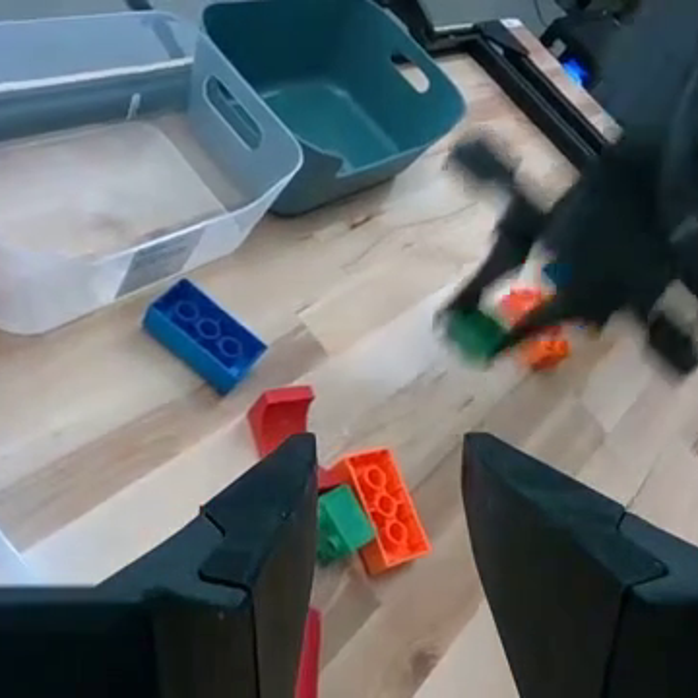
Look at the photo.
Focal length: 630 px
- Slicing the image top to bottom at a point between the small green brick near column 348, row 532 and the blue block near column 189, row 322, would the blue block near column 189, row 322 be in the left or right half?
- Left.
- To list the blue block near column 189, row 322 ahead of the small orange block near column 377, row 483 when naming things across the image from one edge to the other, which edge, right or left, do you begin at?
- Left.
